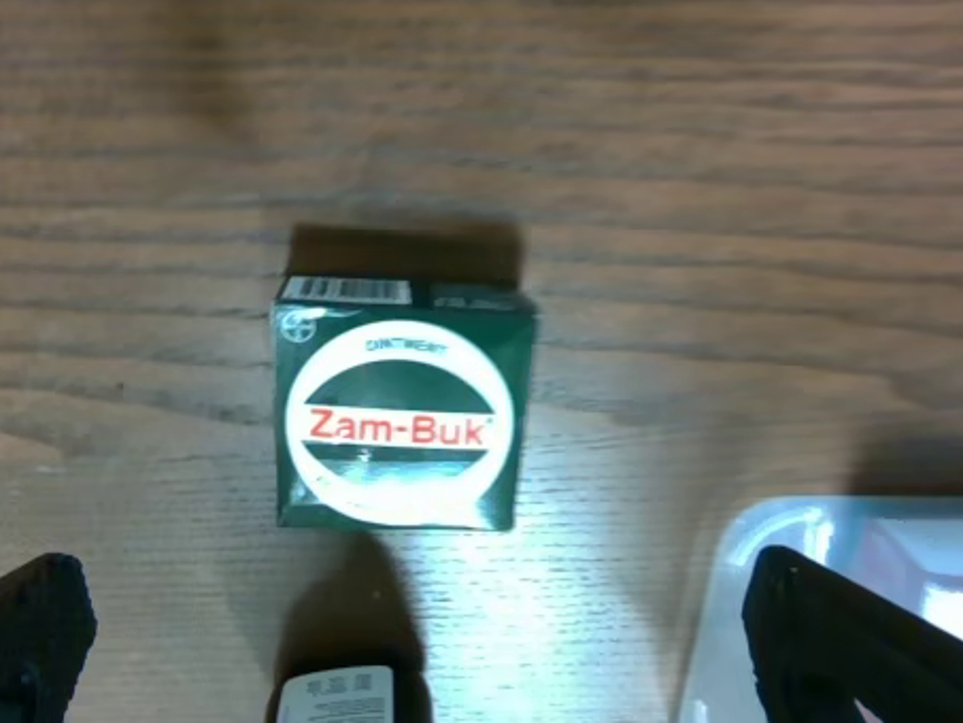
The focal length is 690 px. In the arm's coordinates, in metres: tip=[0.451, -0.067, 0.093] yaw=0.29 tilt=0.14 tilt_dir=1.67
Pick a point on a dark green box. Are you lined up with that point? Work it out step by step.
Dark green box: at (402, 351)
Spot straight below the gripper: (390, 386)
Offset right in the image: about 0.003 m
Offset up in the image: about 0.009 m
Image right, in the arm's axes = (cos(yaw), sin(yaw)) = (cos(0.29), sin(0.29)) = (0.958, 0.286)
Image up, in the arm's axes = (-sin(yaw), cos(yaw)) = (-0.286, 0.958)
Move = offset right * image right + offset up * image up = 0.003 * (0.958, 0.286) + 0.009 * (-0.286, 0.958) = (0.000, 0.009) m
New position = tip + move = (0.451, -0.067) + (0.000, 0.009) = (0.451, -0.058) m
Distance to move = sqrt(0.000^2 + 0.009^2) = 0.009 m
Lined up (within 0.02 m)? 0.009 < 0.02, so yes
